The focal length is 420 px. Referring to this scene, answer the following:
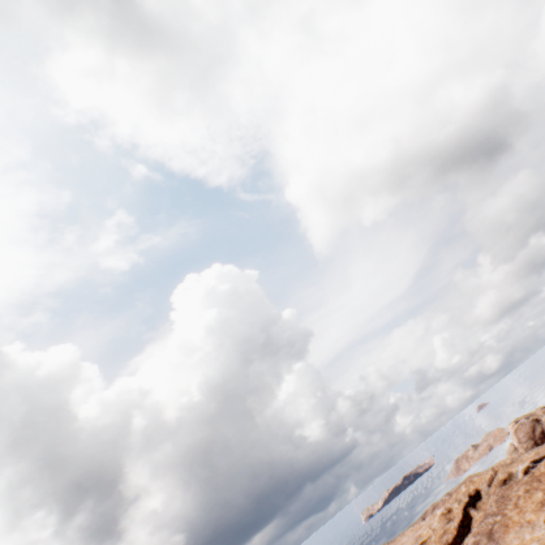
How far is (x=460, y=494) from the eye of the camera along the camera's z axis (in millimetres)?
60456

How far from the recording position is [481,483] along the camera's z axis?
2347 inches

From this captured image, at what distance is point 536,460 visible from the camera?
47.7m

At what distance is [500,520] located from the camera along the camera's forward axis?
38076mm

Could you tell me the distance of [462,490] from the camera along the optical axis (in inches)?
2444

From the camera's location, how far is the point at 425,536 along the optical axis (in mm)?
58049

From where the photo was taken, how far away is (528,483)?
42082 mm

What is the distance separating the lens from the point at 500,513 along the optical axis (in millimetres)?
39700

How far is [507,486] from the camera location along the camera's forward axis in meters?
44.1
